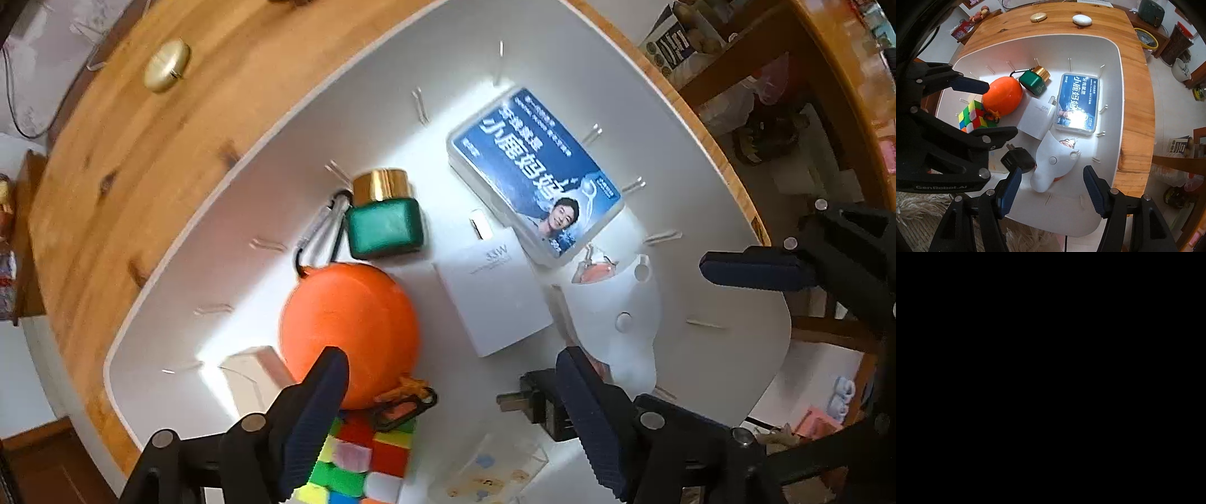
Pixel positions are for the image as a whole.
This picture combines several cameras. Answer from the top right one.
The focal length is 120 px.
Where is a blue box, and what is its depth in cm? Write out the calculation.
Pixel: (1078, 102)
Opposite edges: (1057, 100), (1098, 106)
Size in pixels = sqrt((1098 - 1057)^2 + (106 - 100)^2) = 41 px
Actual size ≈ 5.7 cm
Depth = focal length * actual size / size in pixels = 120 * 5.7 / 41 = 16.7 cm
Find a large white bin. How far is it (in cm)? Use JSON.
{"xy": [1109, 64], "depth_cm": 13.2}
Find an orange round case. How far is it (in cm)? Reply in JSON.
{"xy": [1002, 96], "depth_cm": 16.6}
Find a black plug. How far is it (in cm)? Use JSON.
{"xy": [1018, 158], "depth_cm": 14.6}
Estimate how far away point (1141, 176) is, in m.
0.16
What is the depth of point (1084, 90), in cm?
15.4
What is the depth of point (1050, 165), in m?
0.15
